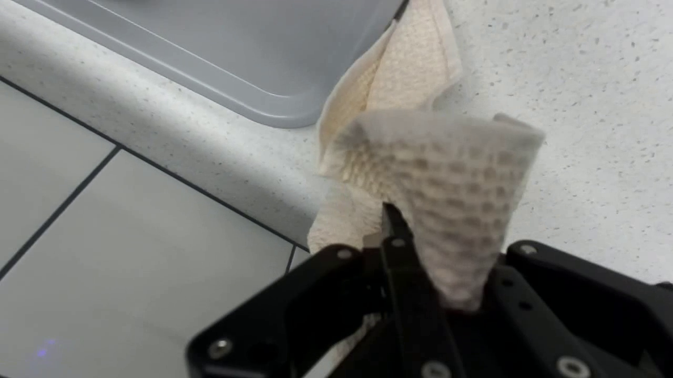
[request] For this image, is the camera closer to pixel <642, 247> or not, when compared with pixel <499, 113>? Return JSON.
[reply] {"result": false}
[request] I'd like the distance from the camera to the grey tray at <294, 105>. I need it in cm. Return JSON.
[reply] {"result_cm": 29.7}
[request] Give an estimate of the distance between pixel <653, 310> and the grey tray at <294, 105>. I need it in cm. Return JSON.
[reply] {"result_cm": 25.0}
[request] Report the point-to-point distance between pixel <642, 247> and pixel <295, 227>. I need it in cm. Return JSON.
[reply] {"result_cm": 32.9}
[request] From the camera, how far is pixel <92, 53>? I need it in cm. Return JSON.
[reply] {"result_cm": 30.5}
